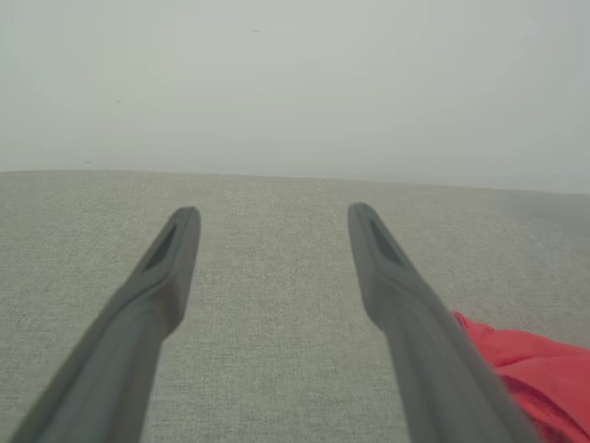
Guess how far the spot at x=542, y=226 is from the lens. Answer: The distance from the camera to the spot at x=542, y=226 is 437 millimetres.
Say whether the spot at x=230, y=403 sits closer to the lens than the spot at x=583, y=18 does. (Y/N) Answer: Y
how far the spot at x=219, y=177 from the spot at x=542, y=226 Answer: The distance separating the spot at x=219, y=177 and the spot at x=542, y=226 is roughly 392 millimetres.
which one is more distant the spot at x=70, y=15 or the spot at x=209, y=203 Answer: Of the two, the spot at x=70, y=15 and the spot at x=209, y=203, the farther is the spot at x=70, y=15.
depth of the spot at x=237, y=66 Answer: Measured from the camera, the spot at x=237, y=66 is 572 millimetres away.
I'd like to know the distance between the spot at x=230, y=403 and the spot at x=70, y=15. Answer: Straight-line distance, the spot at x=230, y=403 to the spot at x=70, y=15: 575 millimetres.
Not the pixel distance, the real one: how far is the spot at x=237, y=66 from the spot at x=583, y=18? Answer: As the crow flies, the spot at x=237, y=66 to the spot at x=583, y=18 is 566 millimetres.
